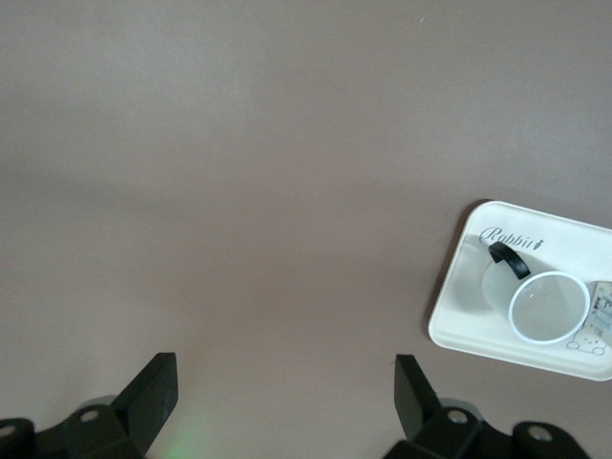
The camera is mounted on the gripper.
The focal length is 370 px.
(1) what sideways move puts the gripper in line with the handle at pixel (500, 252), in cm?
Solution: 24.2 cm right.
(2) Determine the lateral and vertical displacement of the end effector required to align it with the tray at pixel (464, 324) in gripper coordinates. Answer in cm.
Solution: 23.4 cm right; 10.2 cm down.
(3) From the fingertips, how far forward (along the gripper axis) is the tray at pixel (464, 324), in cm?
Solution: 36.3 cm.
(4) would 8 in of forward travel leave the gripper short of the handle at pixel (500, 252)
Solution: Yes.
